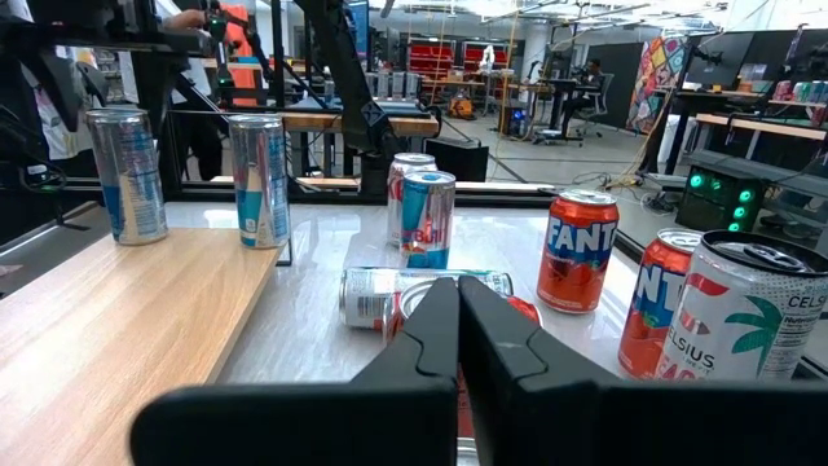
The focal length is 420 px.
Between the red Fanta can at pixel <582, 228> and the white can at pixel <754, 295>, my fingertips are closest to the white can.
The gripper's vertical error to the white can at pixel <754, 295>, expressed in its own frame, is 4.1 cm down.
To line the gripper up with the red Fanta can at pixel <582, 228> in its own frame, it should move 15.3 cm right and 8.4 cm down.
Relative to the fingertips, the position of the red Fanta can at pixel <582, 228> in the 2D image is higher.
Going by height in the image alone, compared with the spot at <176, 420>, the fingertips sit higher.
